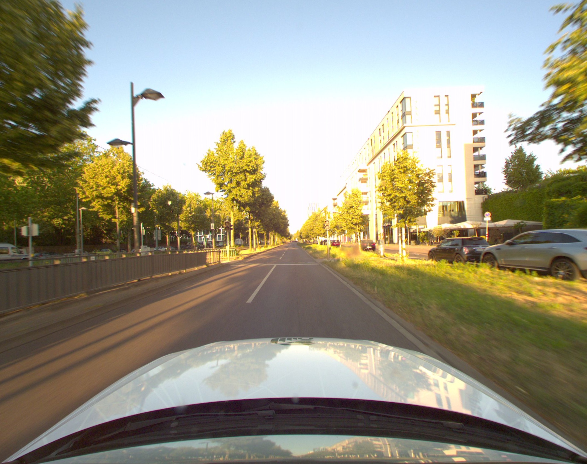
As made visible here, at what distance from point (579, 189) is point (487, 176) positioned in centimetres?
2130

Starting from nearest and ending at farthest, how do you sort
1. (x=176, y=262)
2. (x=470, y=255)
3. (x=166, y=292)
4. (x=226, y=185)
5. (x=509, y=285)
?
1. (x=509, y=285)
2. (x=166, y=292)
3. (x=176, y=262)
4. (x=470, y=255)
5. (x=226, y=185)

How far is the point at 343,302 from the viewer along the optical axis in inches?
253

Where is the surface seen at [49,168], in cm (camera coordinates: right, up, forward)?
(-533, 136, 565)

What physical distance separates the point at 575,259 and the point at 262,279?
9.68 metres

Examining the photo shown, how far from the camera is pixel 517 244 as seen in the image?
9.57 m

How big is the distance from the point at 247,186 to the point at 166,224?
16.0 meters

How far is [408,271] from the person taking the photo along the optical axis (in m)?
10.2

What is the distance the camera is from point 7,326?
13.8ft

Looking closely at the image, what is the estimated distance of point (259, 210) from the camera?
33846 mm

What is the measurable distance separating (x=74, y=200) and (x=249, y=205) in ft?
99.6

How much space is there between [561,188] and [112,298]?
118 feet

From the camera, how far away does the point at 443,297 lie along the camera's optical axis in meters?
5.90

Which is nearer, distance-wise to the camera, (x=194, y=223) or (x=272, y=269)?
(x=272, y=269)

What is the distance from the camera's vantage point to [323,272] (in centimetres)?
1245

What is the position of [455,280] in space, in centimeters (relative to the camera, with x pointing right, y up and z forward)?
(472, -141, 773)

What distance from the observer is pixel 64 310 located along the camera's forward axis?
16.9ft

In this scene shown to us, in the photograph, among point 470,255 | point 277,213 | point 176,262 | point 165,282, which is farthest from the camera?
point 277,213

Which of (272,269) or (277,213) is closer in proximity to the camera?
(272,269)

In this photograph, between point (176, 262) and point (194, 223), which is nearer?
point (176, 262)

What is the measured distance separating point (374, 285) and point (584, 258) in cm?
581

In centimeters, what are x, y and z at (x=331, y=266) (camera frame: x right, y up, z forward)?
(206, -187, 1430)

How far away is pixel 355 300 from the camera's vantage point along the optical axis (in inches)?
257
